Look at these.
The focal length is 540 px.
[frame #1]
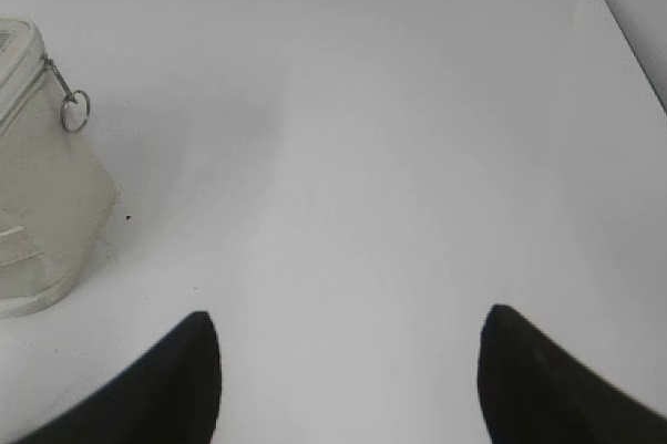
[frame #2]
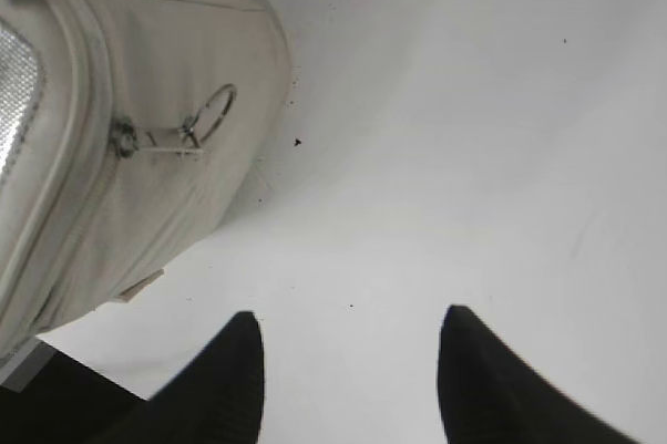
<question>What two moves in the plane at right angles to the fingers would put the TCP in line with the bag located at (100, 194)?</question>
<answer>Move the gripper 6.9cm to the left and 2.2cm up.</answer>
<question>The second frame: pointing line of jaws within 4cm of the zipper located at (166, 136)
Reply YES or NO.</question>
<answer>NO</answer>
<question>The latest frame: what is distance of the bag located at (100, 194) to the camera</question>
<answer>It's roughly 15.3cm from the lens.</answer>
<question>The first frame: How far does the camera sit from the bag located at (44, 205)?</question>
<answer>The camera is 33.4cm from the bag located at (44, 205).</answer>
